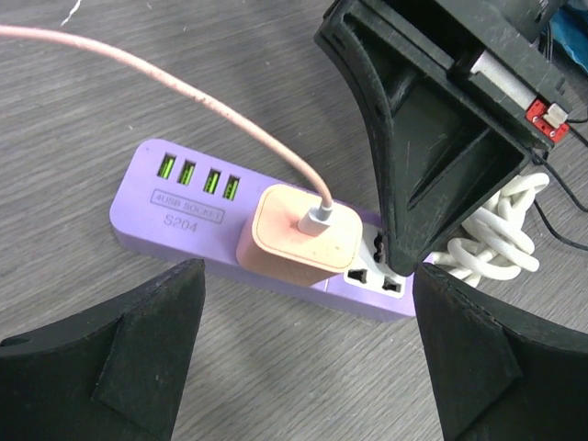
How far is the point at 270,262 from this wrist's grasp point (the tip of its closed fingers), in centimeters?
1.6

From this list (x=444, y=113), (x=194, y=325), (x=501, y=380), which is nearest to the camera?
(x=501, y=380)

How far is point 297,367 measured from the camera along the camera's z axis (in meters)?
0.203

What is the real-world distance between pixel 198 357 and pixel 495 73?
177mm

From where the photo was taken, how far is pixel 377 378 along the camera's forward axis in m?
0.213

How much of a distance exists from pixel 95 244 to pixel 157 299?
10.9cm

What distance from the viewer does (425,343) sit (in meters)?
0.130

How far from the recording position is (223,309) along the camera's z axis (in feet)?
0.666

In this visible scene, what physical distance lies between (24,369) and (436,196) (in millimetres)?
162

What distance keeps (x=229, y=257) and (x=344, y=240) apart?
0.058 metres

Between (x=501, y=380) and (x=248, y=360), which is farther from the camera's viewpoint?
(x=248, y=360)

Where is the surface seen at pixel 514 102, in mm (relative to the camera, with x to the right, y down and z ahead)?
(83, -44, 144)

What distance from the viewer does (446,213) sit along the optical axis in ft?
0.598

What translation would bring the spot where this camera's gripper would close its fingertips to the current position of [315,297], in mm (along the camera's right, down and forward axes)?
(6, 21, 54)

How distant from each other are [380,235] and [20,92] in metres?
0.200

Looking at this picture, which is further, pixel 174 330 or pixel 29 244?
pixel 29 244

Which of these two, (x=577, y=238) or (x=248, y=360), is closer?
(x=248, y=360)

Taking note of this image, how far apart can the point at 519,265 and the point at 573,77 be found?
0.242 m

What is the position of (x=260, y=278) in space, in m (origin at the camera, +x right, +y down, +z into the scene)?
(-0.016, 0.029, 0.195)

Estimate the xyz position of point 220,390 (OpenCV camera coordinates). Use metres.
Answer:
(-0.035, 0.081, 0.191)

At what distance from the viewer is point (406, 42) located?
142mm

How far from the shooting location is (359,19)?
0.139 meters

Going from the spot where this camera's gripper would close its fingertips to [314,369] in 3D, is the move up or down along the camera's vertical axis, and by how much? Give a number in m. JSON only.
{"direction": "down", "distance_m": 0.059}

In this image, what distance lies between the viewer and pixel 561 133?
0.492 ft

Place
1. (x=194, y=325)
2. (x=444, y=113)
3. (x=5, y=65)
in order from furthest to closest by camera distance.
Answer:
(x=5, y=65)
(x=444, y=113)
(x=194, y=325)

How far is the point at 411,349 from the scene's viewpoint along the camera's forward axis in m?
0.223

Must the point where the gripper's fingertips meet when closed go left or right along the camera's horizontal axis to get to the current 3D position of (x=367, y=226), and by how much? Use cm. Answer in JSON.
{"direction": "right", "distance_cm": 3.3}
